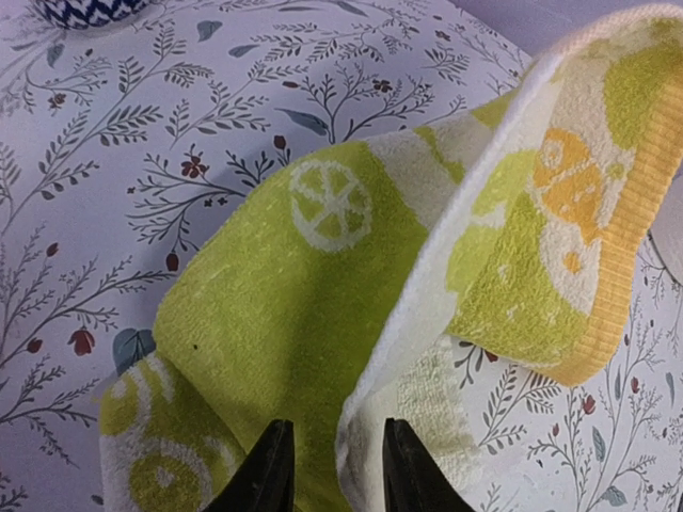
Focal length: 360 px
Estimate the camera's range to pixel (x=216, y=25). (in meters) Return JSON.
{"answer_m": 0.222}
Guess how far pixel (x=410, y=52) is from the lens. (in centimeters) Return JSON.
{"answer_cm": 25.9}
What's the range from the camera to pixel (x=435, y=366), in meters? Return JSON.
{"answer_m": 0.147}
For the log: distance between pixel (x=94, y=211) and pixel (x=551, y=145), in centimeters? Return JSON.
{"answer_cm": 20.0}
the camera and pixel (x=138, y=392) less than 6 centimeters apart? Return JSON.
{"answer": false}
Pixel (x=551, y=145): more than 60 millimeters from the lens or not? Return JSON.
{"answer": true}
